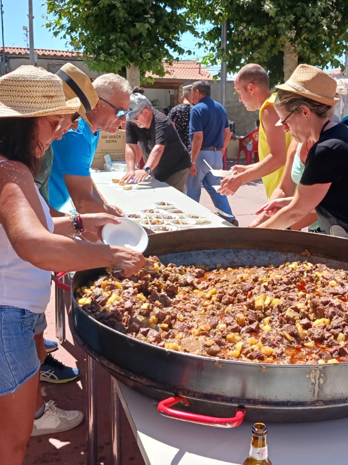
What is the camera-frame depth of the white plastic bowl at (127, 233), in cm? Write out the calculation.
Opposite edges: (102, 228), (148, 240)
True size parallel to the image plane ≈ 22.9 cm
Apparent size = √((148 − 102)² + (240 − 228)²) = 48 px
Focal length ≈ 540 px
Depth = focal length × true size / apparent size = 540 × 22.9 / 48 = 257.6 cm
